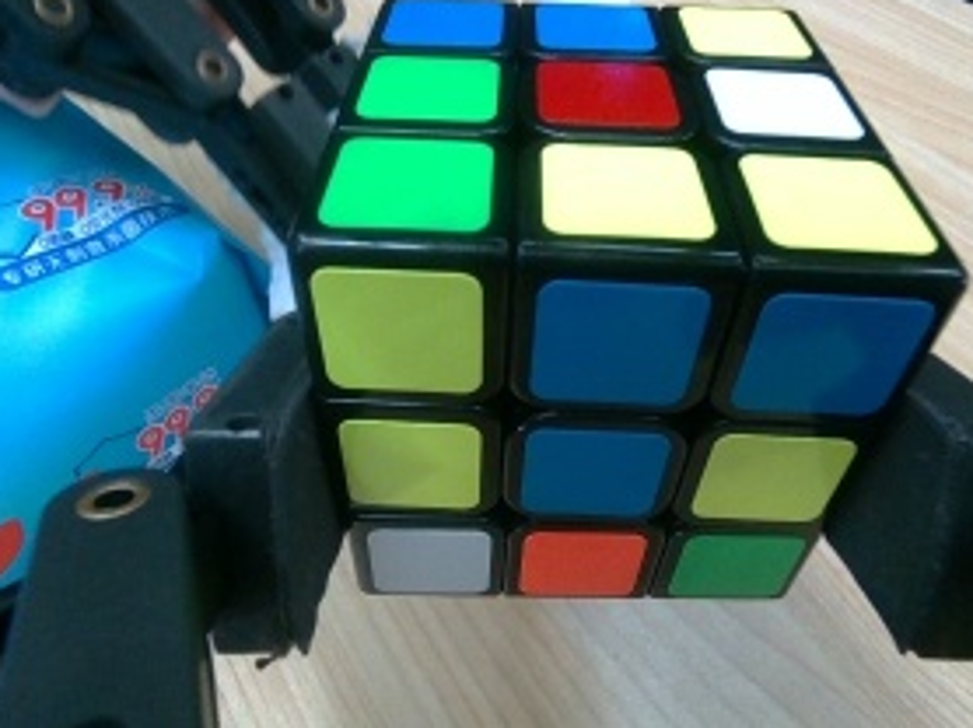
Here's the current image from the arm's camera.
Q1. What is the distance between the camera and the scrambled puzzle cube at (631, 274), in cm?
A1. Roughly 6 centimetres

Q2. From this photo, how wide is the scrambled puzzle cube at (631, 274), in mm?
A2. Roughly 51 millimetres

